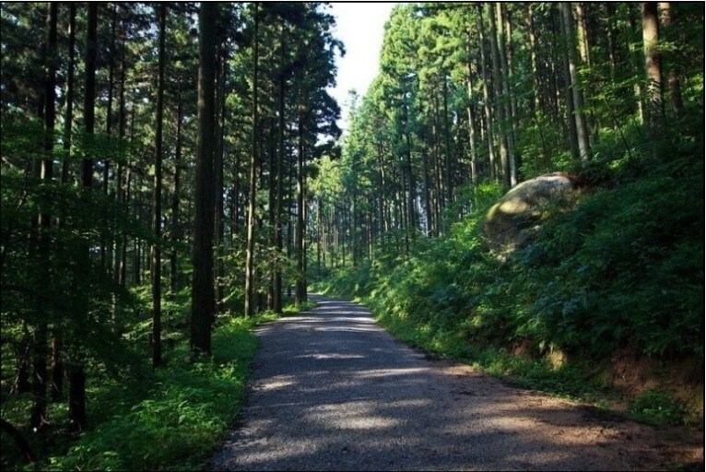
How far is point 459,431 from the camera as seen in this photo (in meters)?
4.95

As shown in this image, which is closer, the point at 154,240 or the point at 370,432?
the point at 370,432

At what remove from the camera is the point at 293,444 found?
4.82 meters

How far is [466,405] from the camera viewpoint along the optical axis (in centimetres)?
596

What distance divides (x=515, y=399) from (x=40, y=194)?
705 cm

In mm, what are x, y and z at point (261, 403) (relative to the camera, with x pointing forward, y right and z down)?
(6590, -1399, 2552)

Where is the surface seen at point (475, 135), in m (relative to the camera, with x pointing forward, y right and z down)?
(29.27, 8.27, -6.77)

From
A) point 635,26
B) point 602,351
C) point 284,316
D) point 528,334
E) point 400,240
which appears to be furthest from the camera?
point 400,240

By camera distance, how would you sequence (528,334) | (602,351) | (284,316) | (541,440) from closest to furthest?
(541,440), (602,351), (528,334), (284,316)

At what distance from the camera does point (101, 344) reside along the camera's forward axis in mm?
6125

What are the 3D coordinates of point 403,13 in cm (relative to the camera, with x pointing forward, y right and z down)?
(2794, 325, -1440)

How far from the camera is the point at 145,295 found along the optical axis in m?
15.3

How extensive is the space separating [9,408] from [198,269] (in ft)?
14.3

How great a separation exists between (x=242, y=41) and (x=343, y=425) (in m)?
12.7

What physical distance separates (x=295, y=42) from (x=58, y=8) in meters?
12.5

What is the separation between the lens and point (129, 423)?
5.30m

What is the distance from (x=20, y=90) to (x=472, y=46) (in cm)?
2102

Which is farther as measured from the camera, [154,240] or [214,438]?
[154,240]

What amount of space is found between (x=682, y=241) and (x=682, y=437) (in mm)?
3114

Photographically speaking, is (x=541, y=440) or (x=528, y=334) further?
(x=528, y=334)

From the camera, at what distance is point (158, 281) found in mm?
11453

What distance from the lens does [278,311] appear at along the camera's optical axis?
21469 millimetres

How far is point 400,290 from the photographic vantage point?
18922 mm
